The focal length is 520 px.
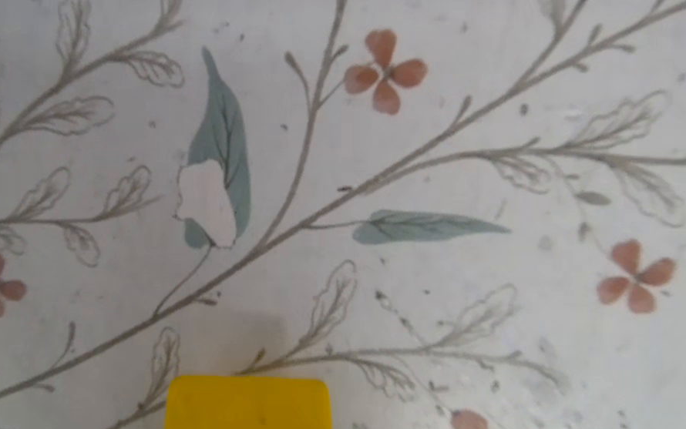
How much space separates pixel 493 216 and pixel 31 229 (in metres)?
0.092

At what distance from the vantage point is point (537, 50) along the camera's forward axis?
0.107 metres

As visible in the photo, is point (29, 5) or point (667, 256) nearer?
point (29, 5)

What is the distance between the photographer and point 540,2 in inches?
4.16

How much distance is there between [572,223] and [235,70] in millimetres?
72

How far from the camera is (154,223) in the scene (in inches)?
3.90

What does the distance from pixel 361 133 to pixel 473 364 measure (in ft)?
0.164

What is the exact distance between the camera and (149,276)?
0.328ft

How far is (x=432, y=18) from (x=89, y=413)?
0.331 feet

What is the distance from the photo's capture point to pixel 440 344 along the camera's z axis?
0.111 meters

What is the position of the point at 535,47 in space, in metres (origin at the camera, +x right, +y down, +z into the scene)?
(0.034, -0.029, 0.107)

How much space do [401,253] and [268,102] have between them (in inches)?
1.51

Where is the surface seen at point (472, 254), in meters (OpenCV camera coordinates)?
(0.024, 0.008, 0.109)

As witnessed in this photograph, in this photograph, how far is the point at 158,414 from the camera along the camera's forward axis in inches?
4.07

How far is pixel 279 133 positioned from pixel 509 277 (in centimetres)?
5.3

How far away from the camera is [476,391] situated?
0.371ft

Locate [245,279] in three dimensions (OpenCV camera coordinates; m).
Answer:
(-0.020, 0.012, 0.103)

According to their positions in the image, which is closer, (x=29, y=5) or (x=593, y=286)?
(x=29, y=5)

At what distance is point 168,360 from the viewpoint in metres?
0.102

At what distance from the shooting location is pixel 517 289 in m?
0.112
